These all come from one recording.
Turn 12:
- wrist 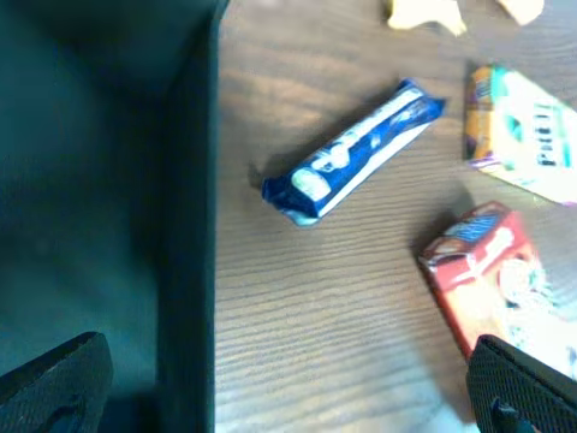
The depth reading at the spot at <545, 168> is 0.315 metres.
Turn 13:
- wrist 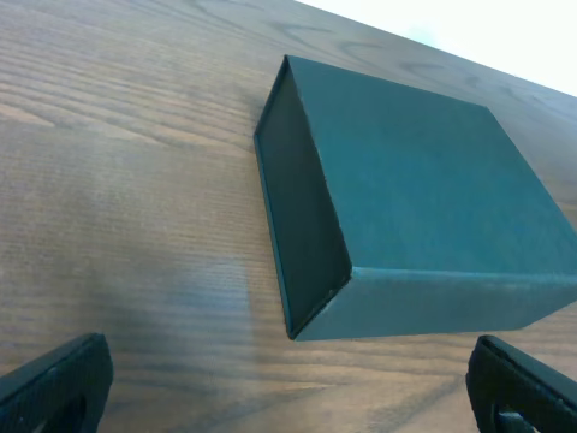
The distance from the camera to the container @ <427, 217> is 0.224 metres.
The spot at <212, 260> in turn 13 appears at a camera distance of 0.252 metres.
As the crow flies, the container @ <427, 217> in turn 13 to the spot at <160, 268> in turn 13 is 0.160 metres.
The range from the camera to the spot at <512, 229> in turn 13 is 0.249 metres.
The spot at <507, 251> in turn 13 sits 0.233 metres from the camera.
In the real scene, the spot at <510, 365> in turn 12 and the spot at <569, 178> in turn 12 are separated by 0.324 metres, point to point.
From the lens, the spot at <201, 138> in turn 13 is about 0.316 metres away.
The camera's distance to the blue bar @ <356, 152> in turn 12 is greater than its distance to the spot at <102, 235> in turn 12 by 0.045 metres.
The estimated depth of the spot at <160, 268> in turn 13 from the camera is 0.235 metres.
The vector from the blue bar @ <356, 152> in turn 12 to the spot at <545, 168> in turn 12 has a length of 0.196 metres.
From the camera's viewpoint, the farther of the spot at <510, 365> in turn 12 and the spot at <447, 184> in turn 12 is the spot at <447, 184> in turn 12.
